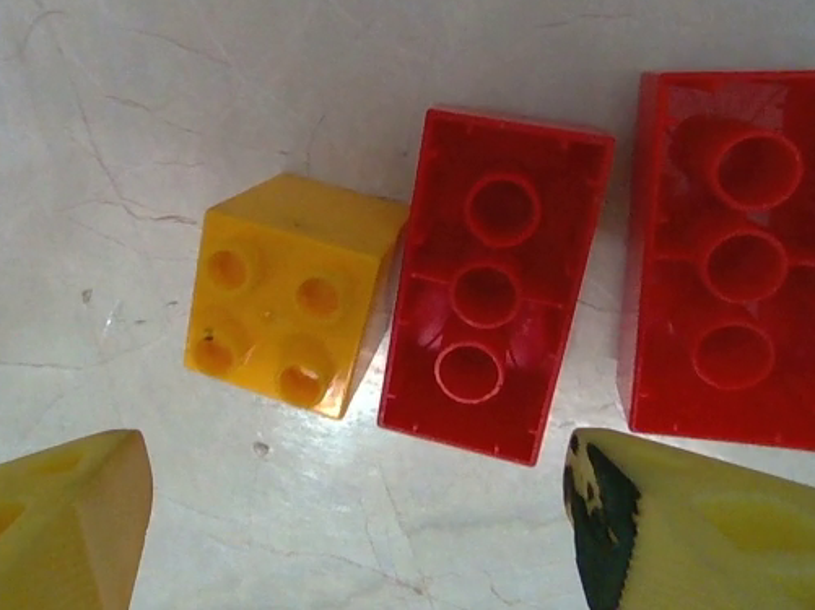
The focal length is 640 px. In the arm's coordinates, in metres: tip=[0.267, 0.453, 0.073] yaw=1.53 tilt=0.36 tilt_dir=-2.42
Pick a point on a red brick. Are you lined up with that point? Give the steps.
Red brick: at (492, 285)
Spot straight below the gripper: (398, 366)
Gap right in the image ~ 0.017 m
Gap up in the image ~ 0.017 m
Image right, in the arm's axes = (cos(yaw), sin(yaw)) = (cos(1.53), sin(1.53)) = (0.041, 0.999)
Image up, in the arm's axes = (-sin(yaw), cos(yaw)) = (-0.999, 0.041)
Move = gap right * image right + gap up * image up = 0.017 * (0.041, 0.999) + 0.017 * (-0.999, 0.041) = (-0.016, 0.018) m
Target = tip + move = (0.267, 0.453) + (-0.016, 0.018) = (0.251, 0.471) m
Length of the move = sqrt((-0.016)**2 + 0.018**2) = 0.024 m
Lined up (within 0.02 m)? 0.024 >= 0.02, so no
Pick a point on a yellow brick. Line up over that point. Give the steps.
Yellow brick: at (293, 293)
Spot straight below the gripper: (398, 366)
Gap right in the image ~ -0.015 m
Gap up in the image ~ 0.019 m
Image right, in the arm's axes = (cos(yaw), sin(yaw)) = (cos(1.53), sin(1.53)) = (0.041, 0.999)
Image up, in the arm's axes = (-sin(yaw), cos(yaw)) = (-0.999, 0.041)
Move = gap right * image right + gap up * image up = -0.015 * (0.041, 0.999) + 0.019 * (-0.999, 0.041) = (-0.020, -0.014) m
Target = tip + move = (0.267, 0.453) + (-0.020, -0.014) = (0.247, 0.439) m
Length of the move = sqrt((-0.020)**2 + (-0.014)**2) = 0.024 m
Lined up before moving (within 0.02 m)? 0.024 >= 0.02, so no
